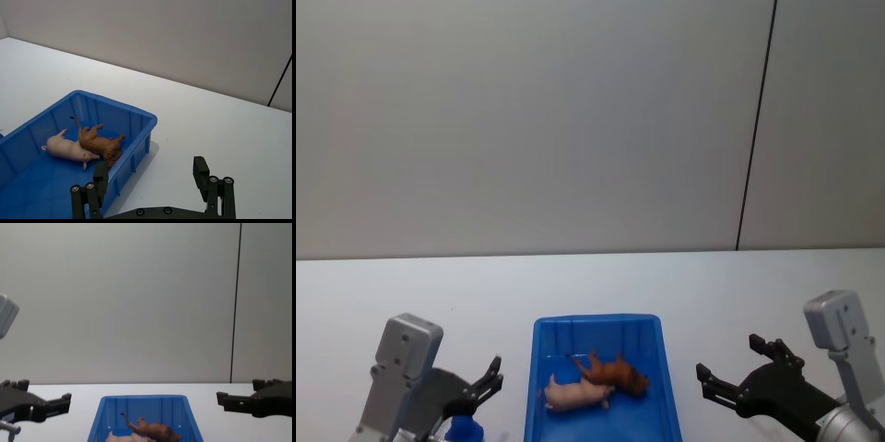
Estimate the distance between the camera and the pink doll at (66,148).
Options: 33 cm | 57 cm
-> 33 cm
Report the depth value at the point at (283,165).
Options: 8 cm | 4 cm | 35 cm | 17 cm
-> 35 cm
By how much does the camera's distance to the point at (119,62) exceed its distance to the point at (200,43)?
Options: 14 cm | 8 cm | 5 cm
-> 14 cm
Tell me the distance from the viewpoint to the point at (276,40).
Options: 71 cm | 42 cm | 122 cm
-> 42 cm
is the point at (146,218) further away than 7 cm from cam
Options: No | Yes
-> Yes
